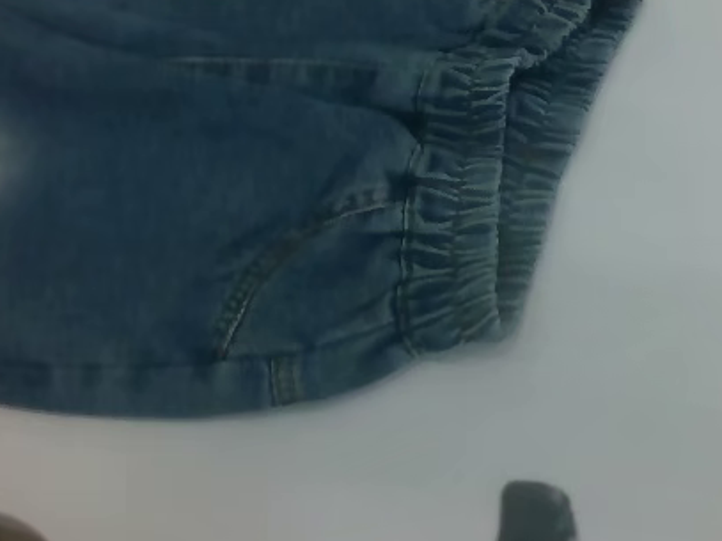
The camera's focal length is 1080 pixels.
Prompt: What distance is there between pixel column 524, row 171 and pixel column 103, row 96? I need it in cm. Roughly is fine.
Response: 22 centimeters

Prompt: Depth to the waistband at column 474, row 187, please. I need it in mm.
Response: 502 millimeters

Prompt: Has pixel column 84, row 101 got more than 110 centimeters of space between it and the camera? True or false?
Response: False

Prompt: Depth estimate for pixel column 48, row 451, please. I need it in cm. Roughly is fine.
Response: 48 centimeters

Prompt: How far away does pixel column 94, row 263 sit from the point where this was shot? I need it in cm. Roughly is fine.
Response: 52 centimeters

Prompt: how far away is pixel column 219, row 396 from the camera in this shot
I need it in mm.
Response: 476 millimeters

